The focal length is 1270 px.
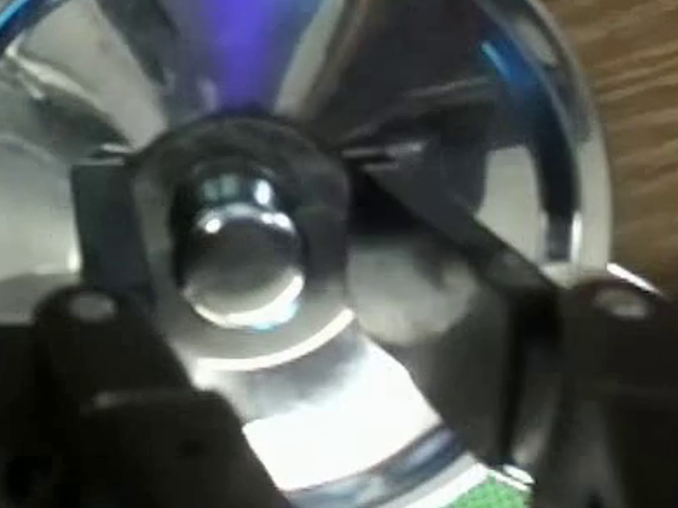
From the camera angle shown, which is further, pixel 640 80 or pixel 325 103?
pixel 640 80

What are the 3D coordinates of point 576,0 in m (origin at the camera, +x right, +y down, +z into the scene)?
(0.036, -0.039, 0.206)

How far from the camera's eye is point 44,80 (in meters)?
0.168

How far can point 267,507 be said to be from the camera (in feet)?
0.308

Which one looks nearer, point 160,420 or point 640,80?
point 160,420

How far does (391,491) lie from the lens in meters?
0.183

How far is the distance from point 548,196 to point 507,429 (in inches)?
3.26

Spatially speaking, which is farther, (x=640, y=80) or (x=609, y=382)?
(x=640, y=80)

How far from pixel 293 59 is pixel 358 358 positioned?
0.040 m

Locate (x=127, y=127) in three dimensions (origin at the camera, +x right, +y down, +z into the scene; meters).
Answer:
(-0.028, -0.017, 0.172)

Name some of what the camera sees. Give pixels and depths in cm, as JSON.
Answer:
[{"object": "shiny round lid", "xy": [245, 4], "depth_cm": 16.9}]

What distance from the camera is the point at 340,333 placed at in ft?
0.574

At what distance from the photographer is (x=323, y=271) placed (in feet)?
0.547

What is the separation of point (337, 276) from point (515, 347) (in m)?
0.041

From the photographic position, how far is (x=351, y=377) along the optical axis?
17.5 centimetres

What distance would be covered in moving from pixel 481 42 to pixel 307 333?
0.046 meters

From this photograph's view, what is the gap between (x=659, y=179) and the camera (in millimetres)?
220

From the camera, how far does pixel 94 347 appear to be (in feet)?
0.388
